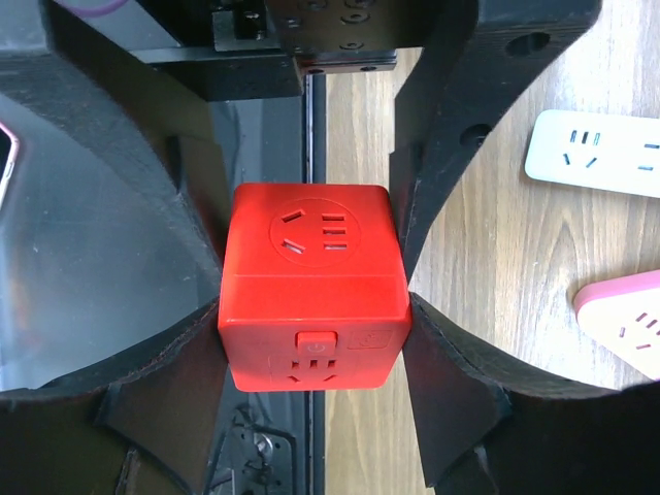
The surface at (328, 336) lies at roughly 12.8 cm from the camera.
Between the surface at (479, 394) and the surface at (497, 168), the lens is nearest to the surface at (479, 394).
Measured from the camera, the surface at (151, 417) is 7.9 cm away.
